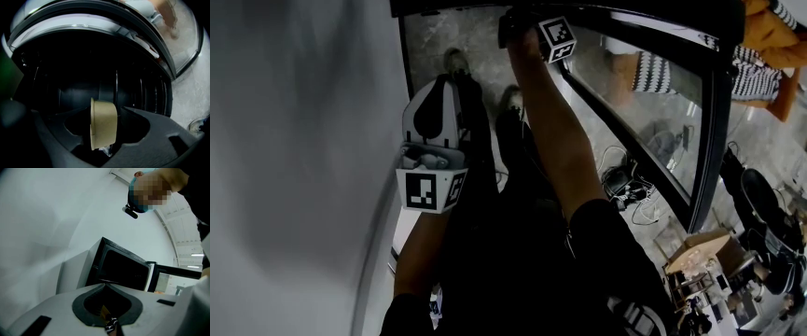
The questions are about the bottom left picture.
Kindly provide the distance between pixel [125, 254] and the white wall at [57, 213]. Around 24.1 in.
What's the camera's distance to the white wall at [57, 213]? Around 13.9 in.
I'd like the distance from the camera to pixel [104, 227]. Around 23.5 in.
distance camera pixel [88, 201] Around 20.6 in.
